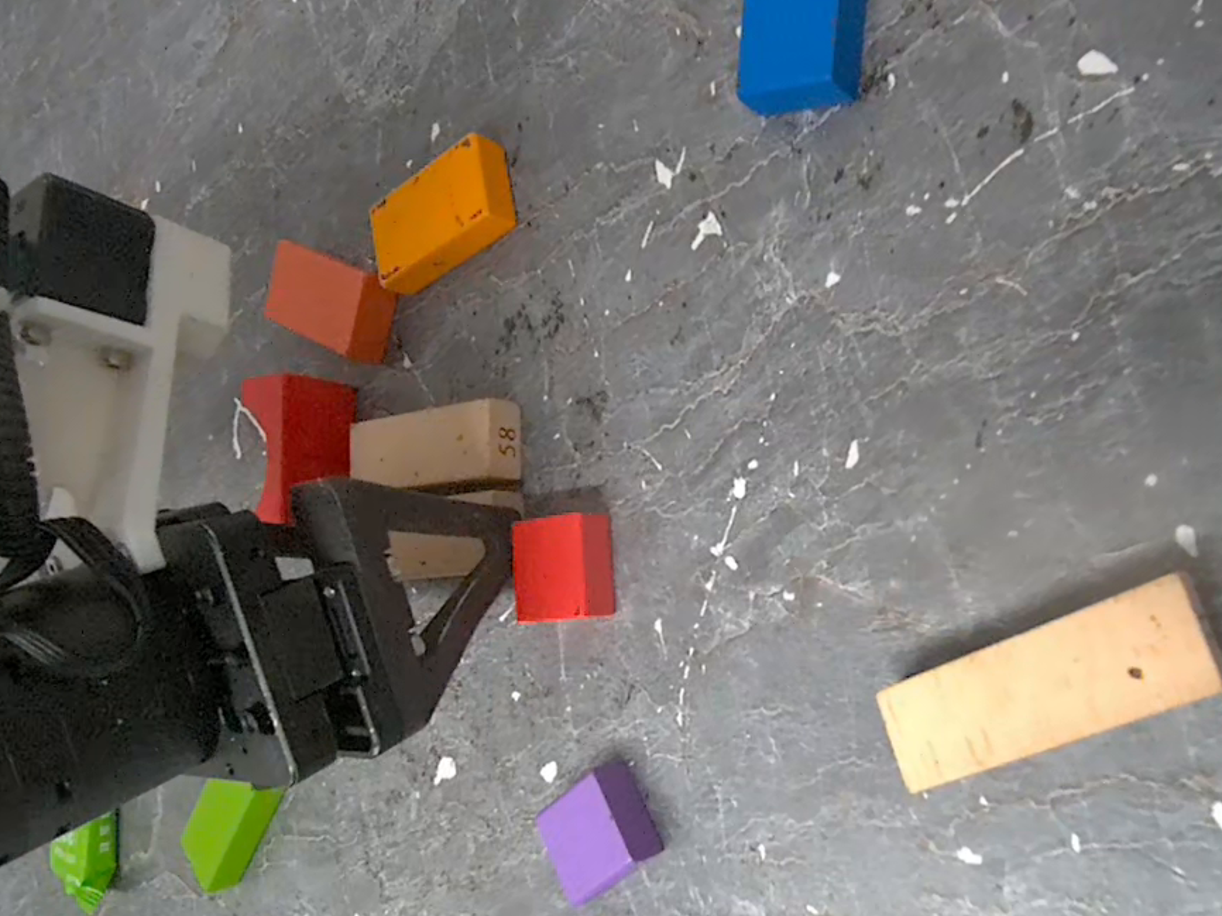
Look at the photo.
To keep a napkin apart from the blue cube at (803, 10), which side of the photo, left or right, should it be placed on?
Answer: left
Would the purple cube at (597, 827) have to move rightward in the image to sit directly above or below the blue cube at (803, 10)?
Answer: yes
